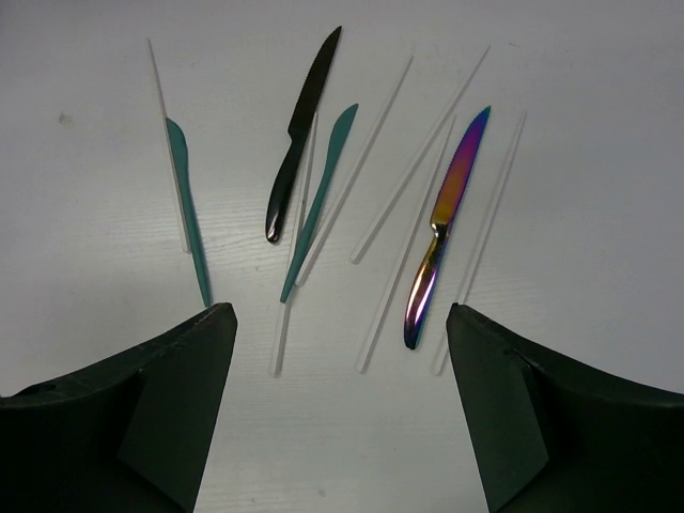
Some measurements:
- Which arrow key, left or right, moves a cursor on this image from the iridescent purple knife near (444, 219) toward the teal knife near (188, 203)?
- Left
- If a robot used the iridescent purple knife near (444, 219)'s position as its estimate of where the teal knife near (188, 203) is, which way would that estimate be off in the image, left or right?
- Right
